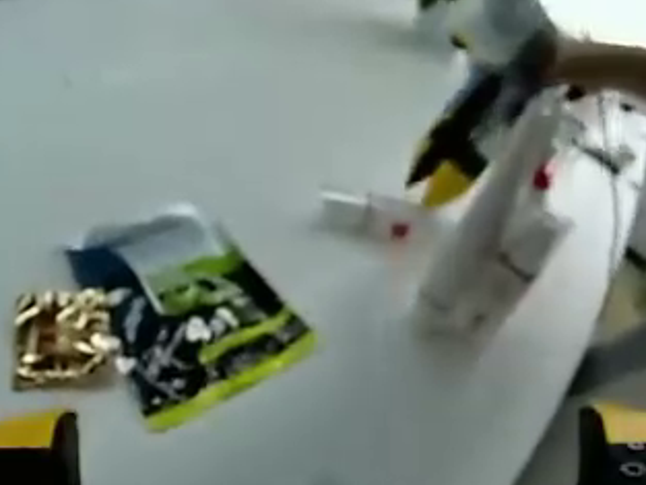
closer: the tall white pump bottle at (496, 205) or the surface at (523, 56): tall white pump bottle at (496, 205)
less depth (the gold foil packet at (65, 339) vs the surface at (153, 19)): gold foil packet at (65, 339)
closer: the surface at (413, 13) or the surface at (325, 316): surface at (325, 316)
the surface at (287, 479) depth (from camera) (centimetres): 20.4
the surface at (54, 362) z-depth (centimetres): 21.1
